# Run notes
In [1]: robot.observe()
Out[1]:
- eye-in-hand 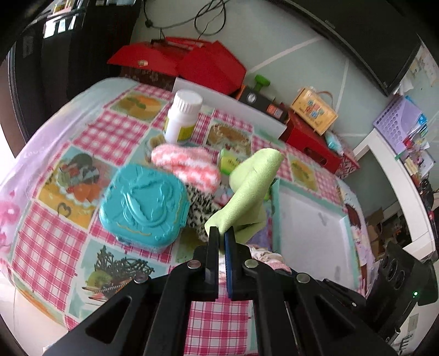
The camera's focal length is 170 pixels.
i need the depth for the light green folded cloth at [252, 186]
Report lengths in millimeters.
105 mm
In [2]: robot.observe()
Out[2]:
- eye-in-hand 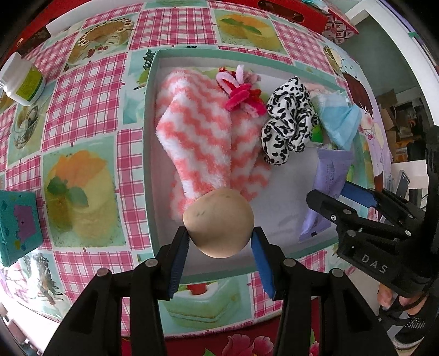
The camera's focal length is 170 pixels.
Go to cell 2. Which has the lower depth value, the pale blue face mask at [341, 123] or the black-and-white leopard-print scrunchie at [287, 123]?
the black-and-white leopard-print scrunchie
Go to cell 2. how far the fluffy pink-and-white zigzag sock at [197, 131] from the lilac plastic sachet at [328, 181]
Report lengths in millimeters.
126 mm
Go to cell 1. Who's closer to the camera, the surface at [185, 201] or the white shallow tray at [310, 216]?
the surface at [185, 201]
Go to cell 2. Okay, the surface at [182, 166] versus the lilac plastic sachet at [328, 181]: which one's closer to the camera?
the surface at [182, 166]
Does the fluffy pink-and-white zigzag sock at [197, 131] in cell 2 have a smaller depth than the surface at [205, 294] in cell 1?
no
